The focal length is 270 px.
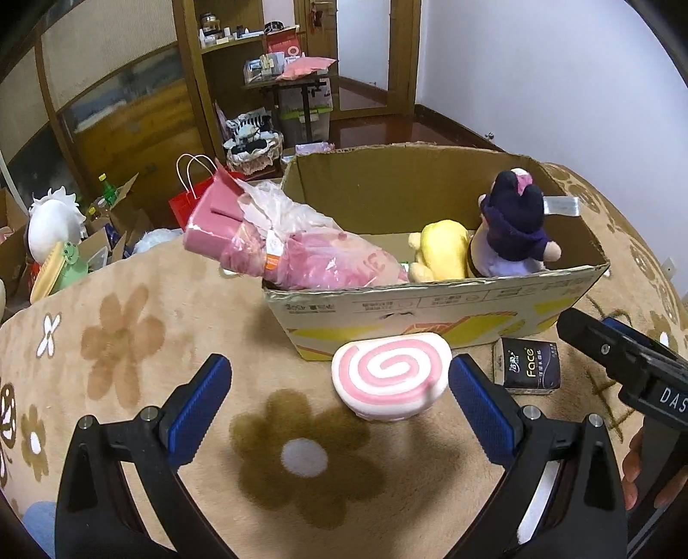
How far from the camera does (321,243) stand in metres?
0.138

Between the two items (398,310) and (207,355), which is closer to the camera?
(398,310)

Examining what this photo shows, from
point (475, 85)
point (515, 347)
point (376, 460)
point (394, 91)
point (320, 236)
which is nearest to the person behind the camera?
point (320, 236)

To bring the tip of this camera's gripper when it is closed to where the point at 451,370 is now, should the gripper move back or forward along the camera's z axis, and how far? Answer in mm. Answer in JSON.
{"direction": "back", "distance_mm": 25}

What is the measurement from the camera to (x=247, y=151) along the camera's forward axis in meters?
0.961

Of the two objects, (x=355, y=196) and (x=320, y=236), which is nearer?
(x=320, y=236)

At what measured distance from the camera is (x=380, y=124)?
1.675 meters

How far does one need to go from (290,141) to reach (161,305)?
1.286 meters

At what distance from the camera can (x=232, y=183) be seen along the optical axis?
123 millimetres

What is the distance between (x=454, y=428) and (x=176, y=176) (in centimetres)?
139.0

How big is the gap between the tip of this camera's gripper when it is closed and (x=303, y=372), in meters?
0.095

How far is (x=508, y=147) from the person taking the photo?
4.015ft

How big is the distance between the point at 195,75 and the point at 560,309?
1236 millimetres

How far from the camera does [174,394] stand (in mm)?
72

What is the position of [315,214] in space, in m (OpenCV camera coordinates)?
(-0.014, -0.037, 0.145)

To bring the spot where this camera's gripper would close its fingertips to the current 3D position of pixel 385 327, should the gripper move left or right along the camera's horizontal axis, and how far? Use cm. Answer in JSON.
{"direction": "right", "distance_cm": 2.8}

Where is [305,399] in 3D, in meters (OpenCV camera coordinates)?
(-0.028, 0.094, 0.197)

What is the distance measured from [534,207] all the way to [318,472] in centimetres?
22.5

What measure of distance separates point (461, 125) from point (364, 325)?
1.916 m

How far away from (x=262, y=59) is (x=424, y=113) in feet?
4.731

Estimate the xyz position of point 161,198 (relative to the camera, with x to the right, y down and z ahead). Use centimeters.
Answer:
(-91.0, -42.0, 107.9)

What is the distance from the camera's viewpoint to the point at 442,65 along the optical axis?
4.332ft

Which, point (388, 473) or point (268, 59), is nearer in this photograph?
point (388, 473)

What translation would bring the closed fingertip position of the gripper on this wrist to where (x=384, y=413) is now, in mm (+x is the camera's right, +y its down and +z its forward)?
(27, 46, 16)

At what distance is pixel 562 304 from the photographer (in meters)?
0.158

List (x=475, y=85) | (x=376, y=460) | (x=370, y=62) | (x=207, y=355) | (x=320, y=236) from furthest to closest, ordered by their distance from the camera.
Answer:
(x=370, y=62), (x=475, y=85), (x=207, y=355), (x=376, y=460), (x=320, y=236)

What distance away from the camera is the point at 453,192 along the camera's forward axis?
241mm
